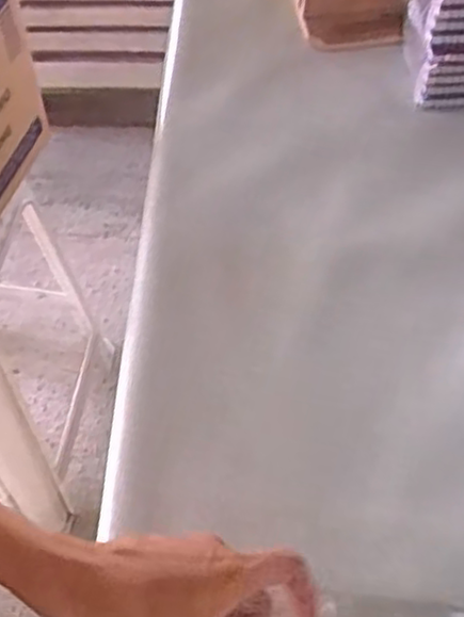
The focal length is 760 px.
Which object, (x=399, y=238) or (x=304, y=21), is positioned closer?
(x=399, y=238)

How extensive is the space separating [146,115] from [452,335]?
124.4cm

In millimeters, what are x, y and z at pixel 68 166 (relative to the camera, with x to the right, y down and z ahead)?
(-354, -306, 1626)

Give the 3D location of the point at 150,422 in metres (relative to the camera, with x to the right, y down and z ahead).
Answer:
(-0.054, 0.076, 0.496)

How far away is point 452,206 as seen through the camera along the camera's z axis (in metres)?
0.59

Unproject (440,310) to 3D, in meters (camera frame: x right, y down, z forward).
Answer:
(0.142, 0.002, 0.533)

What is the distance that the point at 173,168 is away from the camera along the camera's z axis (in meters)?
0.61

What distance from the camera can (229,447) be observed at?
0.48 m

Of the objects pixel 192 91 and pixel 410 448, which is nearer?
pixel 410 448

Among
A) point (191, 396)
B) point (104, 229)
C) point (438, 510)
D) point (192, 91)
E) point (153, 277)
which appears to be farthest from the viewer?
point (104, 229)

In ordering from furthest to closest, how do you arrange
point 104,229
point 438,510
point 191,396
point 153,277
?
point 104,229
point 153,277
point 191,396
point 438,510

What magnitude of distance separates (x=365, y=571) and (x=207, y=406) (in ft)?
0.47

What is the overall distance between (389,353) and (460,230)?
124 mm

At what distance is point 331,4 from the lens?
2.250ft

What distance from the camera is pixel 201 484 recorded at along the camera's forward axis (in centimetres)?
46.9

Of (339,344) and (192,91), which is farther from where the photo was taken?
(192,91)

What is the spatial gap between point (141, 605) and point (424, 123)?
1.491 feet

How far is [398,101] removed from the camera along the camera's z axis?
0.65 m

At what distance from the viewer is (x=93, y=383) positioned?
4.489ft

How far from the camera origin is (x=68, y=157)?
1.63 m

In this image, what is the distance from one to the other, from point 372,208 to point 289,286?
0.304 feet

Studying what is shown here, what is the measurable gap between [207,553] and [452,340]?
0.24 m

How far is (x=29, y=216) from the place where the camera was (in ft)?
3.69
